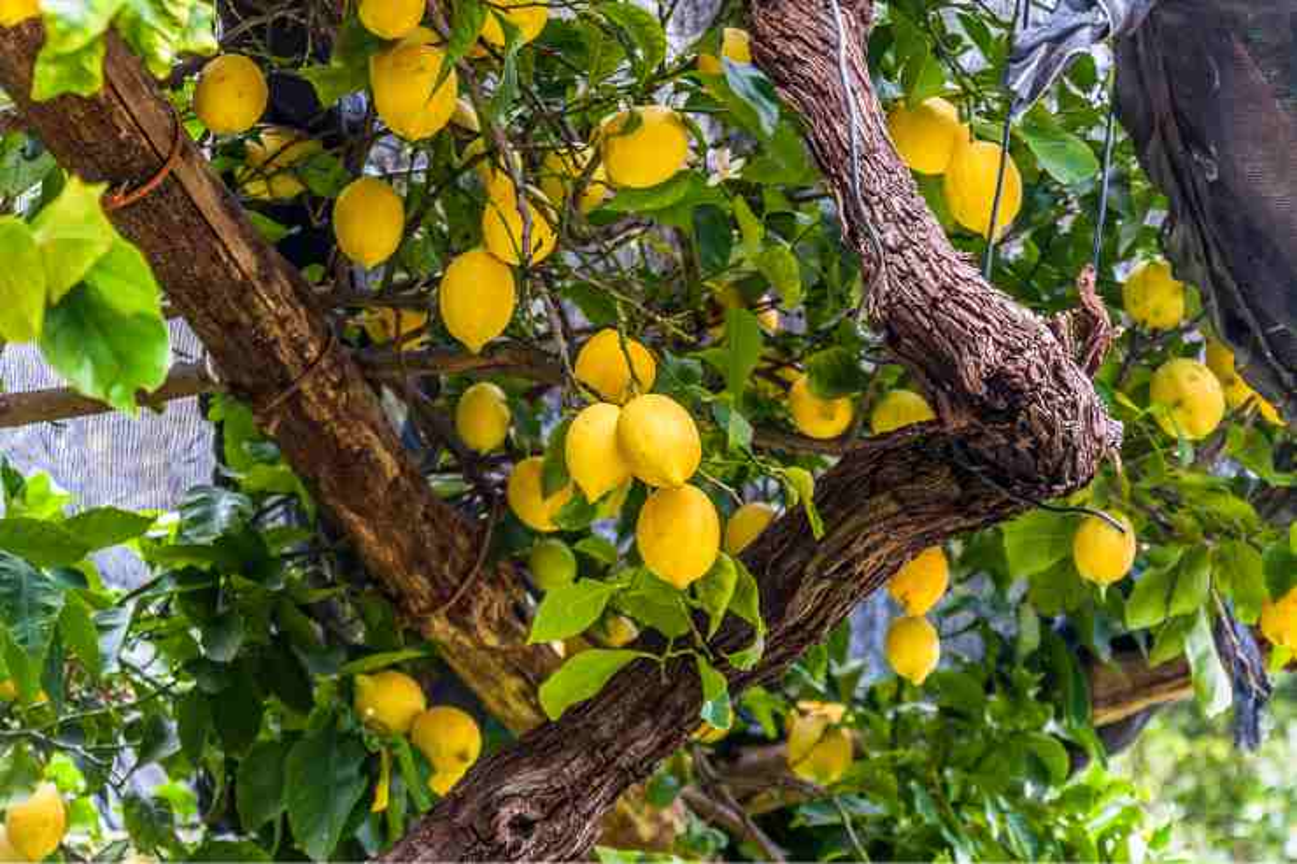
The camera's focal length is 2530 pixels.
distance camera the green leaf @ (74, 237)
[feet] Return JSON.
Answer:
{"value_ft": 4.5}
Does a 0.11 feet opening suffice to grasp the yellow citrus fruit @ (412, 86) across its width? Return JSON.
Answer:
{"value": false}
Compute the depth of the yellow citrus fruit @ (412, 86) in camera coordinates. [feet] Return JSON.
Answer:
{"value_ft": 6.7}
